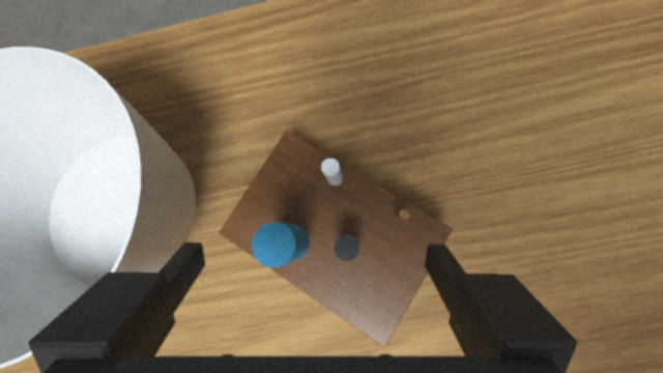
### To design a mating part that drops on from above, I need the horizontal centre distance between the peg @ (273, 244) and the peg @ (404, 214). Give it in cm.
around 7 cm

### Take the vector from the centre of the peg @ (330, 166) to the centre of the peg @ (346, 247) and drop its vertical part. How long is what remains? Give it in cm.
around 5 cm

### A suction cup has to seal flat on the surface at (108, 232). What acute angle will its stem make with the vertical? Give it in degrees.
around 0°

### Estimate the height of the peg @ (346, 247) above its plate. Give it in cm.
around 2 cm

